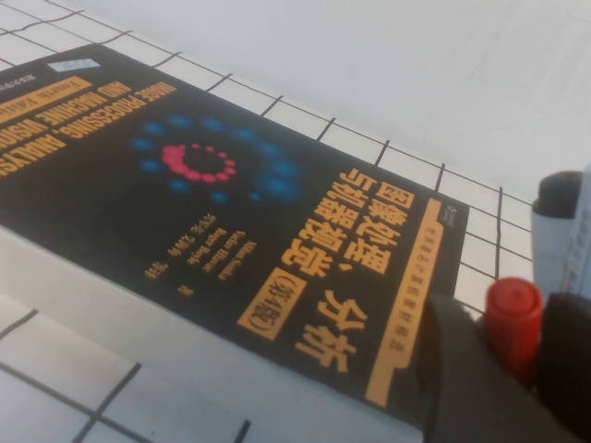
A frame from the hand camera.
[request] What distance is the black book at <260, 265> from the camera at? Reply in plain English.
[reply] In camera coordinates, the black book at <260, 265> has a depth of 9.2 in.
